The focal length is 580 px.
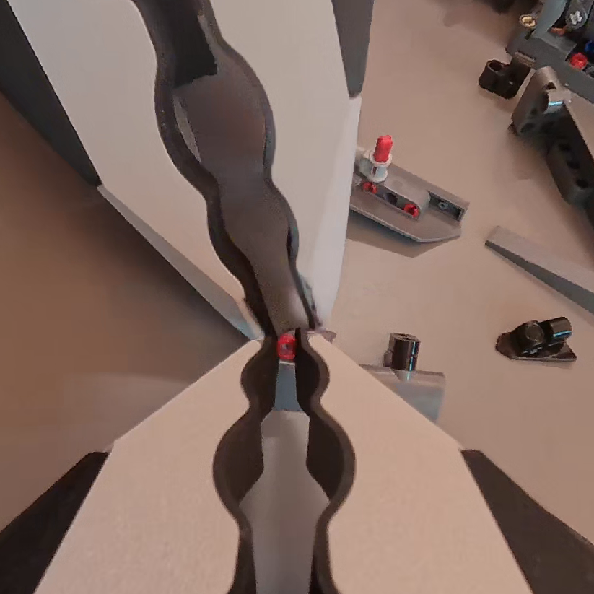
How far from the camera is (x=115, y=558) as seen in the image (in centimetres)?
7.0

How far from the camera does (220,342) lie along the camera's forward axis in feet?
0.584

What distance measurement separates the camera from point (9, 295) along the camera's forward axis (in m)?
0.181

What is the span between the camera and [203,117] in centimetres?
22.5

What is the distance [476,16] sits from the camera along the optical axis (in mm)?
266

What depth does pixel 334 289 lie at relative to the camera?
0.549 ft
